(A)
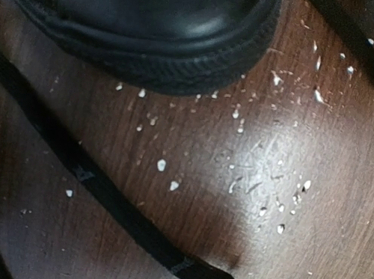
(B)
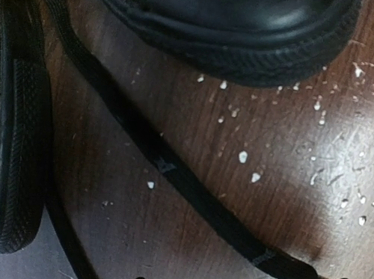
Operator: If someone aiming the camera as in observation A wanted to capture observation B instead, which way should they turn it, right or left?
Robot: left
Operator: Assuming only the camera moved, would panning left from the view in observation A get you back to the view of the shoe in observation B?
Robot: yes
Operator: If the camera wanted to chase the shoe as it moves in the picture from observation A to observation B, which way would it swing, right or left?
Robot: right
